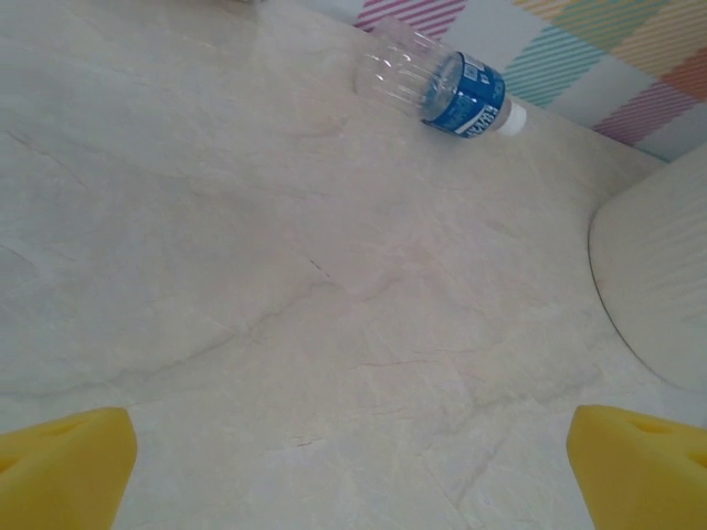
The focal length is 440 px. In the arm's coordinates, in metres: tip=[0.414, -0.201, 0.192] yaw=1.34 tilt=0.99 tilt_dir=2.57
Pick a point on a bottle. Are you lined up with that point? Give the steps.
Bottle: at (413, 72)
Going straight down, the gripper lands at: (203, 459)
Offset right in the picture ~ 0.146 m
Offset up in the picture ~ 0.342 m
Picture right, in the arm's axes = (cos(yaw), sin(yaw)) = (cos(1.34), sin(1.34)) = (0.229, 0.973)
Picture up, in the arm's axes = (-sin(yaw), cos(yaw)) = (-0.973, 0.229)
Move = offset right * picture right + offset up * picture up = 0.146 * (0.229, 0.973) + 0.342 * (-0.973, 0.229) = (-0.299, 0.220) m
Target = tip + move = (0.414, -0.201) + (-0.299, 0.220) = (0.115, 0.019) m
Distance to move = sqrt((-0.299)**2 + 0.220**2) = 0.371 m
Lined up (within 0.02 m)? 0.371 >= 0.02, so no
